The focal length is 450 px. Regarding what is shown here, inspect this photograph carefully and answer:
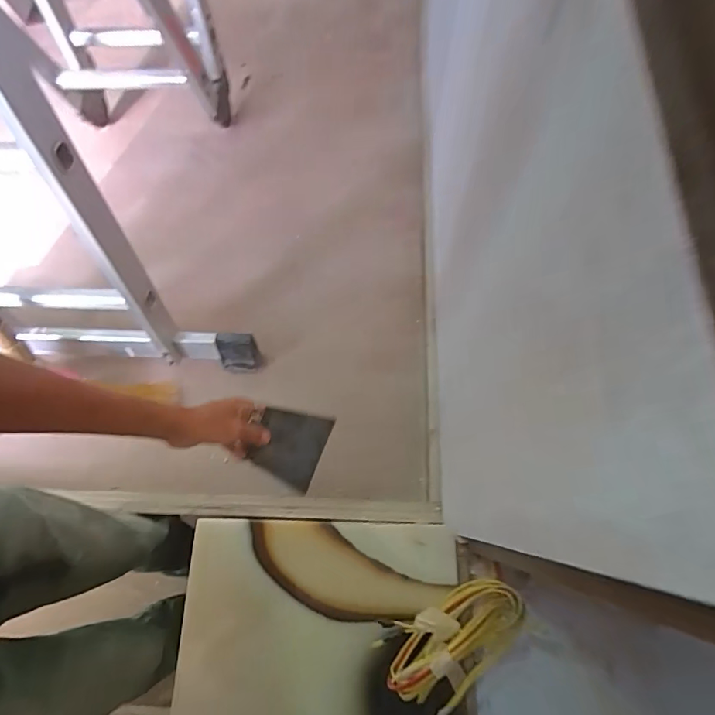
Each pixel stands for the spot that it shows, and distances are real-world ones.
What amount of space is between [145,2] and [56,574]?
87.5 centimetres

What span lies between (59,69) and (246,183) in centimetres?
45.0

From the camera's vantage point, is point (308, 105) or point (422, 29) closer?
point (422, 29)

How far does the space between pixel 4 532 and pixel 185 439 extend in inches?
8.66

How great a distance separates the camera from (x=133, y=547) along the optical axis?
2.169 ft

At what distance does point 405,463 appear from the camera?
2.771ft

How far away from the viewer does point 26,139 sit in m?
0.519

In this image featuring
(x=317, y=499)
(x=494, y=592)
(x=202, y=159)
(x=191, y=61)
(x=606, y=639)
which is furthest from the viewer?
(x=202, y=159)

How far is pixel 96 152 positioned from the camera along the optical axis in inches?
44.81

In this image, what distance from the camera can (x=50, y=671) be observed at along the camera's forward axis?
54.9 cm

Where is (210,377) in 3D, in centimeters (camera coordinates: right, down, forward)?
(-29.5, 4.0, 90.2)

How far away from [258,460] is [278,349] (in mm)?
372

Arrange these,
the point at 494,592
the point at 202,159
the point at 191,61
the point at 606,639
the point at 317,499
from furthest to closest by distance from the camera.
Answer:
the point at 202,159, the point at 191,61, the point at 317,499, the point at 606,639, the point at 494,592

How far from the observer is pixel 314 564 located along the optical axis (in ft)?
2.038

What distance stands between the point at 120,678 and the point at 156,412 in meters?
0.407

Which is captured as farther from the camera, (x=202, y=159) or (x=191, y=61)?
(x=202, y=159)

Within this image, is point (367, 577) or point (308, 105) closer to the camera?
point (367, 577)

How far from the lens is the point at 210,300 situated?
3.223ft

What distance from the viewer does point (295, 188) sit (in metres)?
1.091

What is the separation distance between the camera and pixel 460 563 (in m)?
0.661

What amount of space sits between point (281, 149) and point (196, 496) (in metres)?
0.817

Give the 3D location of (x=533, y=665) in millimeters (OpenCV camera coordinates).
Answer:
(240, 420, 612)

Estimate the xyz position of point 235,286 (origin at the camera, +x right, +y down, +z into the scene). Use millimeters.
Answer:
(-273, -158, 1002)
